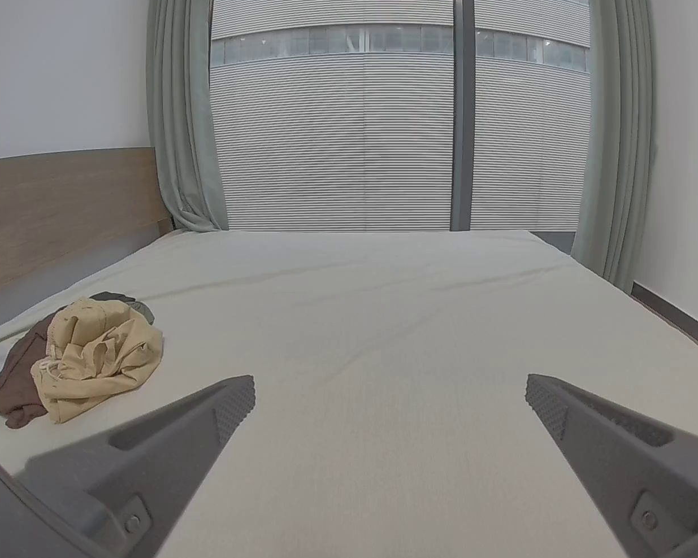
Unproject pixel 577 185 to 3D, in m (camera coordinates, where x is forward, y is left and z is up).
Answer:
(1.260, -1.259, 0.483)

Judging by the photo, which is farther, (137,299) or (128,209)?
(128,209)

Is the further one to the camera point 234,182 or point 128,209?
point 234,182

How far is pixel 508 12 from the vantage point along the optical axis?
0.970m

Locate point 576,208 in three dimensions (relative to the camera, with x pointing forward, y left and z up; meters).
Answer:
(1.308, -1.267, 0.359)

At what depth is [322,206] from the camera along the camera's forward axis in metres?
1.568

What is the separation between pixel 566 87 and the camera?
3.511 feet

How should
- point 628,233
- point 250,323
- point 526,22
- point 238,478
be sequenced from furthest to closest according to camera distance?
point 628,233
point 526,22
point 250,323
point 238,478

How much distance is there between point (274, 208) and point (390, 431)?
139.6cm

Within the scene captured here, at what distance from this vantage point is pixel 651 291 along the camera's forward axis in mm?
1129

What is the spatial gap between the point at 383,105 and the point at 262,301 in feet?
3.772

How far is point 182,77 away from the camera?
1.187 meters

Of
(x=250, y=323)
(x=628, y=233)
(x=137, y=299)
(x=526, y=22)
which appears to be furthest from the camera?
(x=628, y=233)

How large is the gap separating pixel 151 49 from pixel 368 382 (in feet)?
6.081

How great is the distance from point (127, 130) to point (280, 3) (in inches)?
40.67

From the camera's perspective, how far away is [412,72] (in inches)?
48.95

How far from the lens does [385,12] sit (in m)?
1.120

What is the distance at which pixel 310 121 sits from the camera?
1388 millimetres

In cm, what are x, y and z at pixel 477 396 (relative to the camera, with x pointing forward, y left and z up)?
(45.9, -21.1, -20.6)

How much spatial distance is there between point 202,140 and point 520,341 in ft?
5.258

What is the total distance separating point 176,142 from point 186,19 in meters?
0.651

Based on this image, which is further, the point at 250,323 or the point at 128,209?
the point at 128,209

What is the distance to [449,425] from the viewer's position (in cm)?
41.7
